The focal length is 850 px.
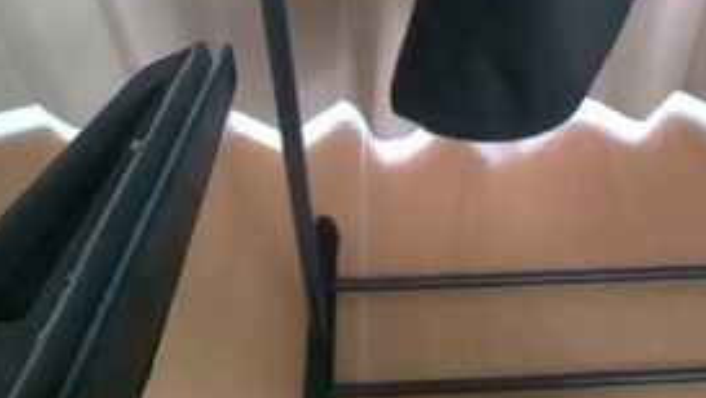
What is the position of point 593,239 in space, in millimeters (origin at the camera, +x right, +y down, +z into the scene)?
(392, 66, 1347)

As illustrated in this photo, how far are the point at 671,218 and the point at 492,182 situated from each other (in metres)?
0.30

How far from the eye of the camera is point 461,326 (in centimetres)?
126.3

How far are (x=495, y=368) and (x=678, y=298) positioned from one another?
31.0 centimetres

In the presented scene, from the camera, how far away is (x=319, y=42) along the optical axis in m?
1.36

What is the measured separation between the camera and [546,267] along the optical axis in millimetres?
1320

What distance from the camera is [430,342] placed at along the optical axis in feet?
4.11

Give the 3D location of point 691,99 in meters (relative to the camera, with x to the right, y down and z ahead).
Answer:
(0.624, -0.181, 1.476)

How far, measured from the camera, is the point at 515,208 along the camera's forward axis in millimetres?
1398

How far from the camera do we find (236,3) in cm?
130.2

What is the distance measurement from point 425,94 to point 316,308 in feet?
2.10

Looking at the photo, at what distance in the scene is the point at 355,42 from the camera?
1340 mm

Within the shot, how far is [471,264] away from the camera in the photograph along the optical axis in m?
1.33

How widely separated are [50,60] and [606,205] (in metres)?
0.95

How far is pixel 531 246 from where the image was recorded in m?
1.35

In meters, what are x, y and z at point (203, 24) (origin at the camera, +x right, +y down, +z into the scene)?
(-0.232, -0.277, 1.348)
